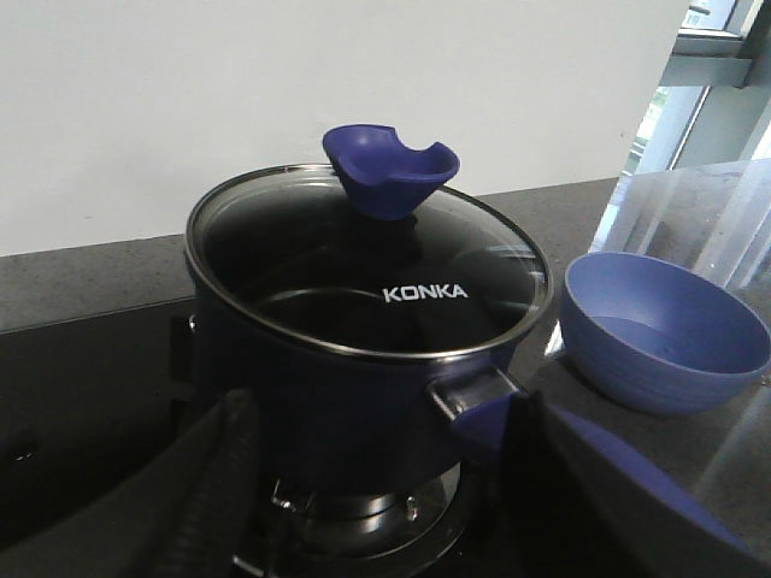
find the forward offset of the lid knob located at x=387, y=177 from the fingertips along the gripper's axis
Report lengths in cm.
13.8 centimeters.
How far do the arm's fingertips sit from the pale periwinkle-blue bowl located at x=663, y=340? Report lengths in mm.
440 millimeters.
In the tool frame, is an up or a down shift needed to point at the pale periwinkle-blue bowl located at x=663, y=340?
Down.
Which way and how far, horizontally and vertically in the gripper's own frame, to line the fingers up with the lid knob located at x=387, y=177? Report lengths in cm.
Right: 0.3 centimeters, up: 2.1 centimeters.
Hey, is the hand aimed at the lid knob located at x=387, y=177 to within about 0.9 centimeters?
No.
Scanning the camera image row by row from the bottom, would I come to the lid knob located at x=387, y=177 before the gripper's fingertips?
No.
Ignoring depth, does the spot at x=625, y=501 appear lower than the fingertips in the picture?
Yes.
